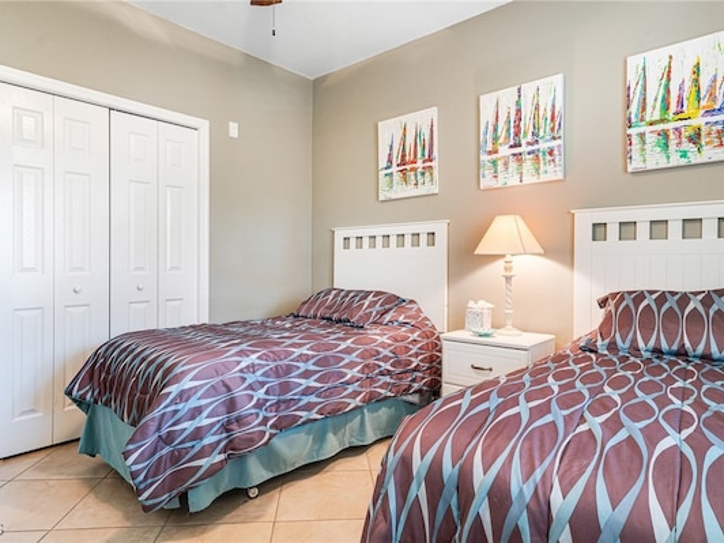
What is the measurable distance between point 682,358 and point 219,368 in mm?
1828

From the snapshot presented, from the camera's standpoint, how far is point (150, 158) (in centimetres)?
299

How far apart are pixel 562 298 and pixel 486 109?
1.29 meters

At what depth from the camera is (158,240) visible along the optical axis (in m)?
3.03

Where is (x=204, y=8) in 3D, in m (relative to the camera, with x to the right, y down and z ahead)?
(-1.04, -1.73, 2.92)

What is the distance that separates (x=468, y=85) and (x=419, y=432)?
8.49 ft

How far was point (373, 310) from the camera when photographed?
9.59ft

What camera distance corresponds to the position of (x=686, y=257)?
7.30ft

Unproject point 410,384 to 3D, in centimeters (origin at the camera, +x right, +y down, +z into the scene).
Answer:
(28, 66, 262)

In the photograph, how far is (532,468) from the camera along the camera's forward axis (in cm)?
92

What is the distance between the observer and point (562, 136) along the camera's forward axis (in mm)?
2626

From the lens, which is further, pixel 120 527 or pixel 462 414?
pixel 120 527

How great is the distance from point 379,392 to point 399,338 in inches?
14.2

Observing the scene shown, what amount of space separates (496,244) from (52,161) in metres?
2.59

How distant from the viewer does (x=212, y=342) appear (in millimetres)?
2154

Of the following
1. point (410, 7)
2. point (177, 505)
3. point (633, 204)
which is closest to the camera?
point (177, 505)

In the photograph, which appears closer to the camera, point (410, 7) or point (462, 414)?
point (462, 414)

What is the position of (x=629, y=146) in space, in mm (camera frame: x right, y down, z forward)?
(1406, -659, 2393)

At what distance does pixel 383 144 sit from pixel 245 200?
3.85 ft

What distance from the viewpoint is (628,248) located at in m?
2.39

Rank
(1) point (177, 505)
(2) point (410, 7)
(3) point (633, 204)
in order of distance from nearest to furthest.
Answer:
(1) point (177, 505) → (3) point (633, 204) → (2) point (410, 7)

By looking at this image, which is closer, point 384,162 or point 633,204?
point 633,204

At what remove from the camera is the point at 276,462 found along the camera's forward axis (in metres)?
2.06
